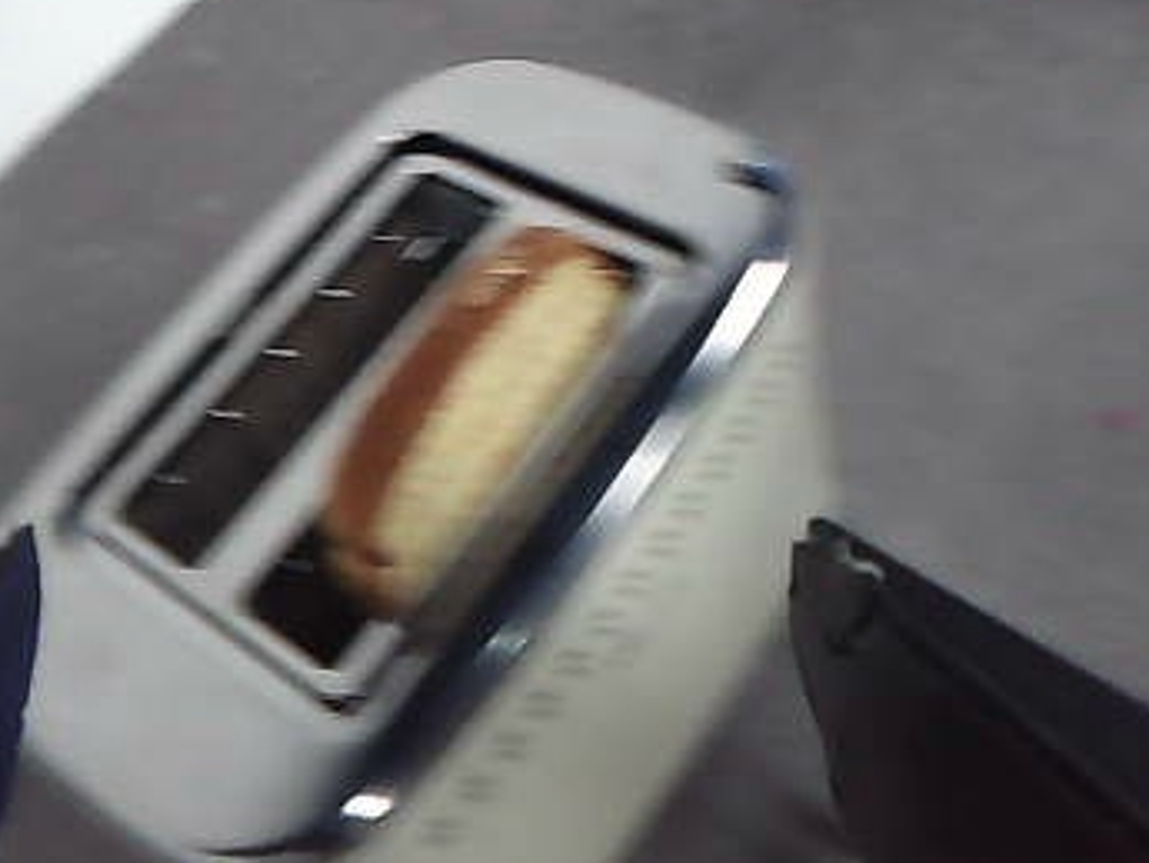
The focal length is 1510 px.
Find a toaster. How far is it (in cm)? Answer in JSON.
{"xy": [404, 794], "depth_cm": 36.1}
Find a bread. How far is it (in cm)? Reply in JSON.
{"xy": [521, 328], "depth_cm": 38.5}
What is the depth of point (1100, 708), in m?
0.10
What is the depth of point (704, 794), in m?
0.51
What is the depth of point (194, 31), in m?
0.84
